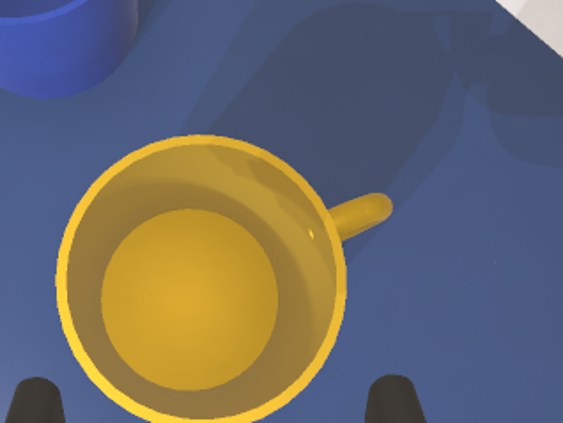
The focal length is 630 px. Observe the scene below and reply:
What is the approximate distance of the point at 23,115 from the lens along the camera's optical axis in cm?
29.7

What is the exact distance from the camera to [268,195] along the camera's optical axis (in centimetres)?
23.2

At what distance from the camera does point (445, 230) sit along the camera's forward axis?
0.323 metres

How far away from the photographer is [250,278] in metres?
0.298

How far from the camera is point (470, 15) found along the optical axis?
1.152 feet

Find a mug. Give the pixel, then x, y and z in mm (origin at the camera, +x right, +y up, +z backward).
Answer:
(206, 280), at (-35, -31, -294)
